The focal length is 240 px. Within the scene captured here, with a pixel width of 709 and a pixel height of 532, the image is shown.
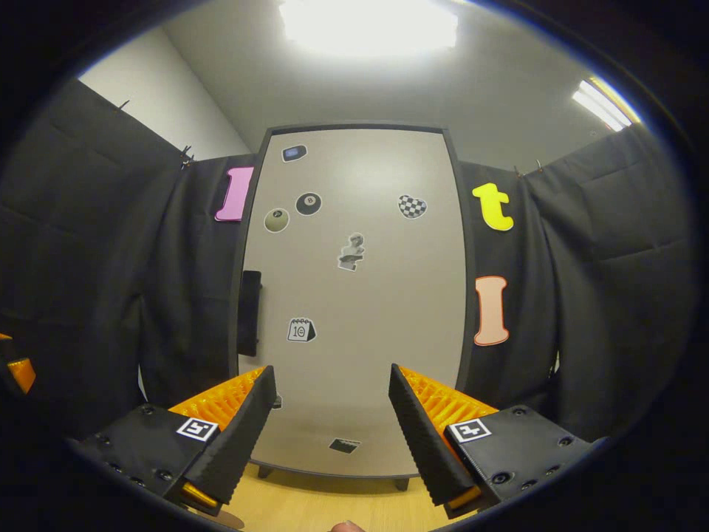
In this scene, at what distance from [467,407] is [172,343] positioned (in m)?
1.088

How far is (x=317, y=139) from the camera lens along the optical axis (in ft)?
1.318

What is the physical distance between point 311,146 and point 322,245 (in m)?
0.233

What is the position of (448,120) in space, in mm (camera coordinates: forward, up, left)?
(1840, 1683, -1000)

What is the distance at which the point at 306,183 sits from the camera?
0.382 m

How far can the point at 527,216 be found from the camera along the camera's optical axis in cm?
84.0

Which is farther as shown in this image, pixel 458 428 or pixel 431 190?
pixel 431 190

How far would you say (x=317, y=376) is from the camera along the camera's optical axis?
12.64 inches

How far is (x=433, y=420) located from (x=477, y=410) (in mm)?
24

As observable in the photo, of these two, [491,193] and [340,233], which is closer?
[340,233]

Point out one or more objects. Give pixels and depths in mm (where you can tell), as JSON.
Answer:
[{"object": "dark vertical handle", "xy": [249, 312], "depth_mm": 314}, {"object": "wooden table", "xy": [318, 506]}, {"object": "tall pale cabinet", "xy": [362, 295], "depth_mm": 340}]

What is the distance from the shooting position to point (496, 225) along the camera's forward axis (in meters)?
0.880

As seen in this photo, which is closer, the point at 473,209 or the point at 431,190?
the point at 431,190

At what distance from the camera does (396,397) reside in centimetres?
12.8

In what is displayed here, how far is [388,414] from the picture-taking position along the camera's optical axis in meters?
0.299

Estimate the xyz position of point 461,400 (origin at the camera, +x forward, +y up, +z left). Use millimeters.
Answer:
(92, -76, -56)

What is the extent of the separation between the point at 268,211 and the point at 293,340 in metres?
0.245

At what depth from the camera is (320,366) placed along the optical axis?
0.324m
